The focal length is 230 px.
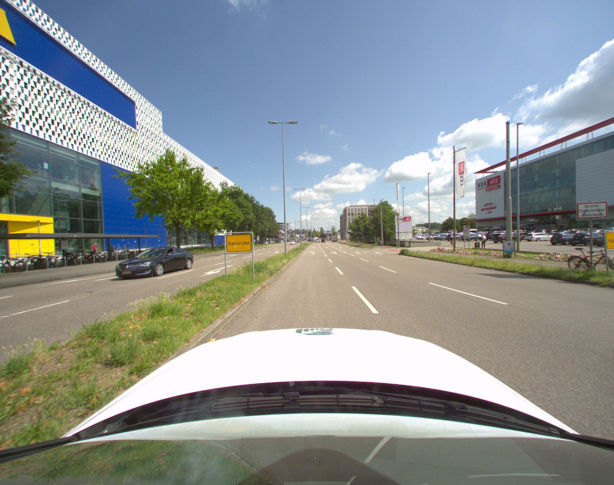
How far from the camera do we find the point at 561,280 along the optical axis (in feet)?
27.4

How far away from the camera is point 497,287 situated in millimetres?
7278

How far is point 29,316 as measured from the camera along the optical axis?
475cm

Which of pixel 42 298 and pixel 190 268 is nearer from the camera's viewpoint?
pixel 42 298

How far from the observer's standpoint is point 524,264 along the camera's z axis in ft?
38.9

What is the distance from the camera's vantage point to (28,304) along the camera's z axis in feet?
19.8

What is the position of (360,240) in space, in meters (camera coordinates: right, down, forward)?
(16.59, -0.42, 77.76)

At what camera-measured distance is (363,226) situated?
7739cm

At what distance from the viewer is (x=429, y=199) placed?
43407mm

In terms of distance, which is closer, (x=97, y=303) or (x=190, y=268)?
(x=97, y=303)

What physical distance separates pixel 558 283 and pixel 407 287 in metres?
5.47

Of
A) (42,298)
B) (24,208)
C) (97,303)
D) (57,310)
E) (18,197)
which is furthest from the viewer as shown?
(24,208)

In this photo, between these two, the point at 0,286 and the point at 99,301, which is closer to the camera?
the point at 99,301

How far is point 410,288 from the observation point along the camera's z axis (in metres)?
7.15

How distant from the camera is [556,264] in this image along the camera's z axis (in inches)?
468

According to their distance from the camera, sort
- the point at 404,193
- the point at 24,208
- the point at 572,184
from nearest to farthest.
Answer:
the point at 24,208
the point at 404,193
the point at 572,184

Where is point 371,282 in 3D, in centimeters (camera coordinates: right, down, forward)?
(213, 144, 813)

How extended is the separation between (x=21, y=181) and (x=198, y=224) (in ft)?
68.2

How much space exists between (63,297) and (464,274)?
569 inches

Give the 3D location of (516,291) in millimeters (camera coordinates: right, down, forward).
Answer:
(5860, 1423, 6566)

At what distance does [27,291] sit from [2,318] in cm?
595

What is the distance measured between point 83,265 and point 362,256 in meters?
24.8

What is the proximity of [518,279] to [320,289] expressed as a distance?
25.9ft
